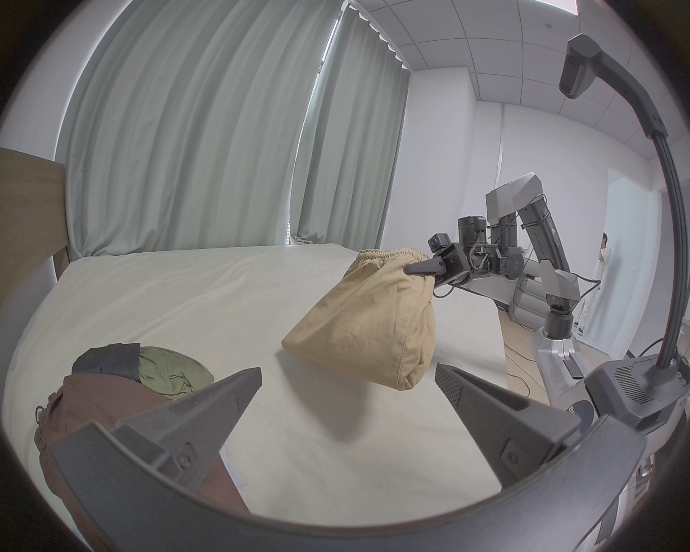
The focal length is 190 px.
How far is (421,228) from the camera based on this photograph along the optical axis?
2099 millimetres

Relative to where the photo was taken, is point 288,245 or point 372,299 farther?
point 288,245

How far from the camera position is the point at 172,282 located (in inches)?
19.84

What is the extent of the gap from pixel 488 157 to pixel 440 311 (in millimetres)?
2684

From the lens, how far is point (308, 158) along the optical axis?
4.162 feet

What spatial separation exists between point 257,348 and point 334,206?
1.621 meters

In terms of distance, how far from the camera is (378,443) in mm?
218

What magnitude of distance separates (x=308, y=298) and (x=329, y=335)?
15.56 inches

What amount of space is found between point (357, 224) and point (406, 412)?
1.869 metres

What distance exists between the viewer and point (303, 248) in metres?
1.420

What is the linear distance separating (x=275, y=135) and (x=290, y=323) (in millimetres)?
1239

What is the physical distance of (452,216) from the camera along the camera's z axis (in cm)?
200.1

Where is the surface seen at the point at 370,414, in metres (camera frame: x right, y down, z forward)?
(0.043, 0.233, 0.269)

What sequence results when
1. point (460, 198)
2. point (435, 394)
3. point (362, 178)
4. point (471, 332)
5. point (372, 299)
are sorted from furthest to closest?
point (460, 198) → point (362, 178) → point (471, 332) → point (435, 394) → point (372, 299)

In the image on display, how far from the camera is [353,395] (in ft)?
0.992

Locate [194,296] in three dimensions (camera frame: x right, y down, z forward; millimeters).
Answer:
(-454, 62, 469)

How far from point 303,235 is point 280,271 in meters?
0.791

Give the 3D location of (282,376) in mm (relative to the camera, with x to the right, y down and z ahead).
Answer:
(-115, 185, 311)

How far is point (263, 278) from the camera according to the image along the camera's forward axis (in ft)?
2.350

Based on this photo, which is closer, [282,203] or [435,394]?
[435,394]

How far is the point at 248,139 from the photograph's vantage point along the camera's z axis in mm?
911

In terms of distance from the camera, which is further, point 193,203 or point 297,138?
point 297,138

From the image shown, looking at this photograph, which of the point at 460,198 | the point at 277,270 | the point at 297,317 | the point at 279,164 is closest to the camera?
the point at 297,317
